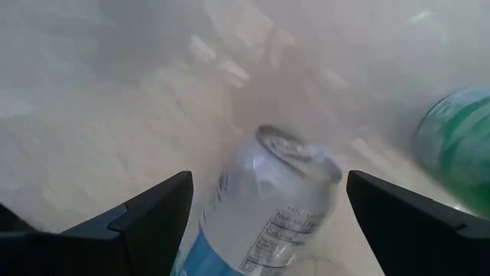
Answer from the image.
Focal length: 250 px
Query: Do you need to move left to be aligned with the green can located at (x=453, y=131)?
A. No
B. Yes
Result: A.
Query: How far ahead of the fingertips, along the approach axis, is the green can located at (x=453, y=131)?
A. 0.020m
B. 0.069m
C. 0.129m
D. 0.037m
Result: A.
